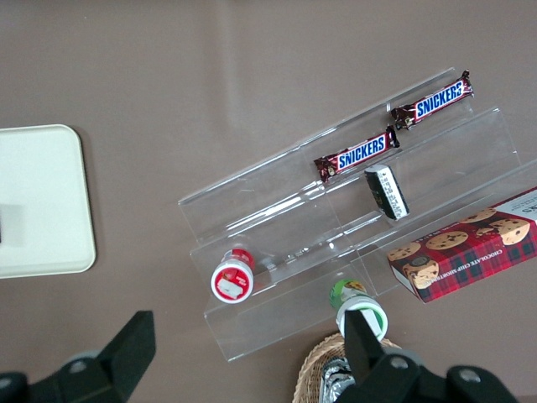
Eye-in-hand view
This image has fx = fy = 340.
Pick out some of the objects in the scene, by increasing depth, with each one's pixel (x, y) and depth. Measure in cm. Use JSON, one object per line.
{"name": "white green-lidded bottle", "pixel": [346, 295], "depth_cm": 38.9}
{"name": "white red-lidded bottle", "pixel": [232, 282], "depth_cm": 41.9}
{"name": "chocolate candy bar", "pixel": [388, 195], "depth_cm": 43.6}
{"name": "chocolate candy bar", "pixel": [329, 165], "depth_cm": 49.8}
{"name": "chocolate candy bar", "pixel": [405, 116], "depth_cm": 50.9}
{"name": "silver foil packet", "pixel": [336, 375], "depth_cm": 53.6}
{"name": "clear acrylic organizer", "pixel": [304, 234], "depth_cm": 57.5}
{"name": "wicker basket", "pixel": [307, 390], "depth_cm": 58.0}

